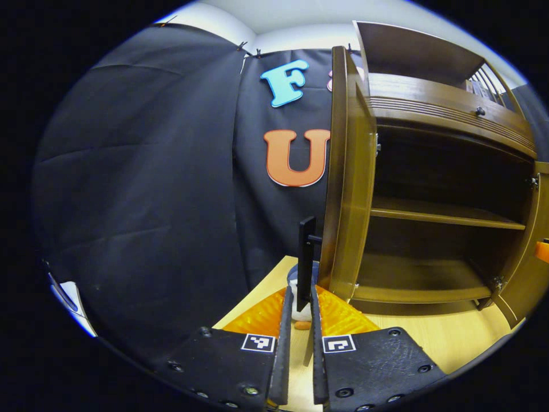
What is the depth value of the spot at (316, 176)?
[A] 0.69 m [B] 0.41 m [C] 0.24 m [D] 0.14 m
A
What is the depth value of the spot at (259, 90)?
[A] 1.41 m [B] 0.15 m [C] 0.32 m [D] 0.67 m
D
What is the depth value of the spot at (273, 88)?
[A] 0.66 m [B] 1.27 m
A
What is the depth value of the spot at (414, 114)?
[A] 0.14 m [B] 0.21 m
B
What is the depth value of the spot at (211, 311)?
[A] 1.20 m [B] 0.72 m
B
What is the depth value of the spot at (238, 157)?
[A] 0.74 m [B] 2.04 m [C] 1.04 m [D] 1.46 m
A
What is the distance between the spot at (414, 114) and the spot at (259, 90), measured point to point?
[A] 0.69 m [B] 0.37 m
A
